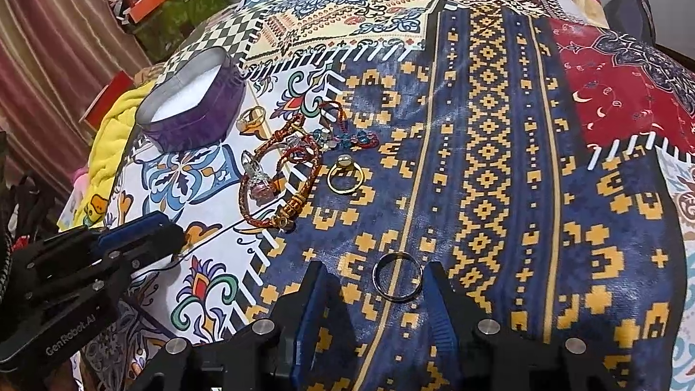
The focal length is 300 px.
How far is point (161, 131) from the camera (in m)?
0.179
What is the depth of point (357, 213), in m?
0.144
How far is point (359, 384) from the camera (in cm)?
9.7
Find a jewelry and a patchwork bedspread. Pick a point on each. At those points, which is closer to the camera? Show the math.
Jewelry: at (384, 258), depth: about 13.0 cm
Patchwork bedspread: at (577, 180), depth: about 10.4 cm
Compare the depths: 10.4 < 13.0
Closer: patchwork bedspread
